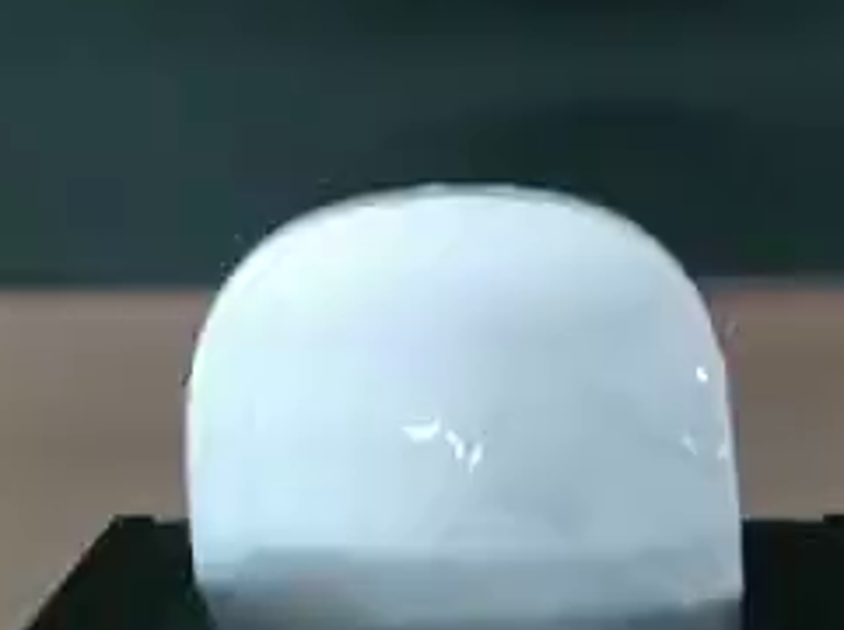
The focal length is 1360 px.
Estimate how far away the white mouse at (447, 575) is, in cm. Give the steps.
Physical span: about 5.2 cm
Edge pixels: (197, 575), (740, 575)
Span in the image = 740 - 197 = 543 px
Distance from the camera = focal length * physical span / span in the image = 1360 * 5.2 / 543 = 13.0 cm
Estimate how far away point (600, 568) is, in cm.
12.7
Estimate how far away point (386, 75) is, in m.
0.23
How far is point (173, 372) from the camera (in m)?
0.25
